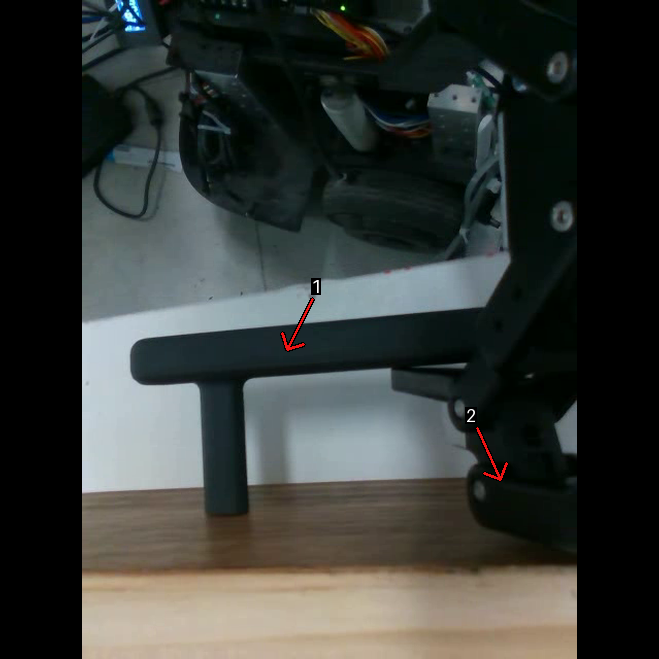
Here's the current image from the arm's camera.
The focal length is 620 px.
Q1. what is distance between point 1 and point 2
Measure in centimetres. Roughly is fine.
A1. 8 cm

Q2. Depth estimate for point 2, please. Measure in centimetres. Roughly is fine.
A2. 12 cm

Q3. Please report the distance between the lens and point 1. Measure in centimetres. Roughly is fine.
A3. 18 cm

